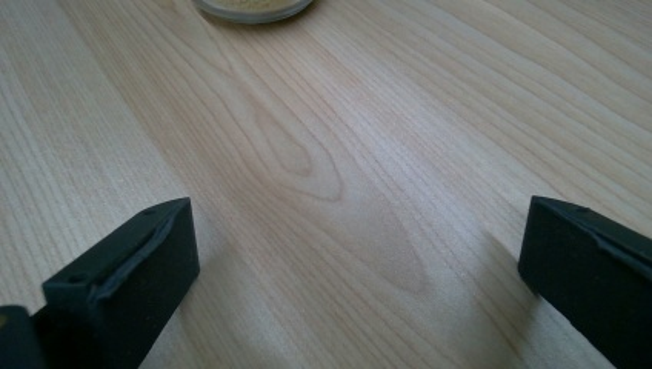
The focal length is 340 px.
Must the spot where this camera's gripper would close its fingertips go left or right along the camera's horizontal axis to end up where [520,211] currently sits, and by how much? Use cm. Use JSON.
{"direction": "right", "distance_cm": 3.2}

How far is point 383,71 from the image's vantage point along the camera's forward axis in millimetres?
87

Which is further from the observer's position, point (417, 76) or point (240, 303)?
point (417, 76)

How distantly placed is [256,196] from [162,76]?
0.140ft

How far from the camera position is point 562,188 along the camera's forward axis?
0.07 metres

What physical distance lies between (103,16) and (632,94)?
0.14 metres

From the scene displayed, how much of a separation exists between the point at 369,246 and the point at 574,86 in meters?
0.07

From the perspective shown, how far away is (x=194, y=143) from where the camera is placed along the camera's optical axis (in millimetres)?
76

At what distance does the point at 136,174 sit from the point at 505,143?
83 mm

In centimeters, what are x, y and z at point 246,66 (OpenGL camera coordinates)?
(-2.0, 3.0, -8.6)

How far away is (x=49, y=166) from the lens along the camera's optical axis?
0.07 meters

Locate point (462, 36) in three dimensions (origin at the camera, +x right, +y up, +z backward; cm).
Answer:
(3.8, 4.1, -9.3)

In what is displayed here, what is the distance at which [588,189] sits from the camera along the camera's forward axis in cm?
7.2

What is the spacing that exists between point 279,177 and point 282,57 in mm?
36

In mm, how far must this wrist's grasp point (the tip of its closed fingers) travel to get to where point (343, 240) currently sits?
46

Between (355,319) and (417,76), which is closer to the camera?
(355,319)

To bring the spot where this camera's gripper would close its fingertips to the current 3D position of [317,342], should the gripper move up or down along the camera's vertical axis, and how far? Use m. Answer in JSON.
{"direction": "down", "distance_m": 0.021}

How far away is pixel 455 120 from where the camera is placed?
0.262 feet

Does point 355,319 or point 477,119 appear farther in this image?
point 477,119

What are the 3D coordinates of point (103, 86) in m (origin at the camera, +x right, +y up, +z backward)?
(-0.055, 0.024, -0.083)

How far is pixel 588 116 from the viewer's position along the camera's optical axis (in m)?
0.08

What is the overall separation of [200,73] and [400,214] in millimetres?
61

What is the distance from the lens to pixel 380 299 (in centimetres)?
6.2

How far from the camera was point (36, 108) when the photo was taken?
7.9 centimetres

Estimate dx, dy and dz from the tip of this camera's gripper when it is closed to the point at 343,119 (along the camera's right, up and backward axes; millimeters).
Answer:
(-4, 22, 33)
